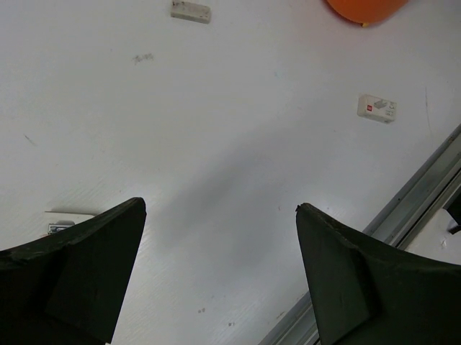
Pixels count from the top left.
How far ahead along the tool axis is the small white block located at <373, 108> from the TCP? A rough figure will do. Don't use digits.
Twenty-seven centimetres.

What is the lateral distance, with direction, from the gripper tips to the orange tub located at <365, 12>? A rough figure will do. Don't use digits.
Twenty centimetres to the right.

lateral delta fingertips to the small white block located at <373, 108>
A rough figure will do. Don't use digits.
Twenty-two centimetres to the right.

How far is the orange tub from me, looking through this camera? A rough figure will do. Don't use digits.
Forty-one centimetres.

